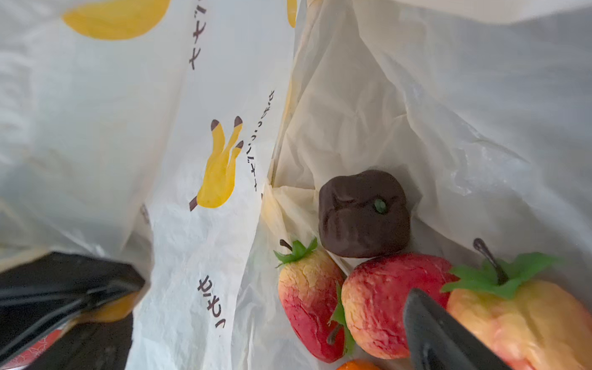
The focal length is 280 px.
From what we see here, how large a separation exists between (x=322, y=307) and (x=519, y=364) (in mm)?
104

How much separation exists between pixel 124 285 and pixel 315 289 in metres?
0.15

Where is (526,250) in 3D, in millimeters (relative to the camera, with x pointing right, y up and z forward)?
(112, -29, 156)

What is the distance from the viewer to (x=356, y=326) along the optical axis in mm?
174

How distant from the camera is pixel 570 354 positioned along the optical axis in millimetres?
121

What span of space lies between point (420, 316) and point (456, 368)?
0.02m

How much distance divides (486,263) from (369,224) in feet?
0.19

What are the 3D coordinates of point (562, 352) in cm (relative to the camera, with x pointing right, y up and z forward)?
(9.7, -5.6, 12.2)

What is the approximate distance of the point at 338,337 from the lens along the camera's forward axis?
0.20 metres

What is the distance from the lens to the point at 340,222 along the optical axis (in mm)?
185

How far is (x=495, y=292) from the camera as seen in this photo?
141 millimetres

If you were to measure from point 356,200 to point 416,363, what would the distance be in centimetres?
9.4

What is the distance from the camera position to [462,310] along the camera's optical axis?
14.4 centimetres

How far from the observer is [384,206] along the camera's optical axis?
0.577 ft

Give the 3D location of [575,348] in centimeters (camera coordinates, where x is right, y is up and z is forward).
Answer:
(10.2, -5.5, 12.2)

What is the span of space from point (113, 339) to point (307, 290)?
0.468 ft

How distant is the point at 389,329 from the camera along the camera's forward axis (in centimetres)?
16.4

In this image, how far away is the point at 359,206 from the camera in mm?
180
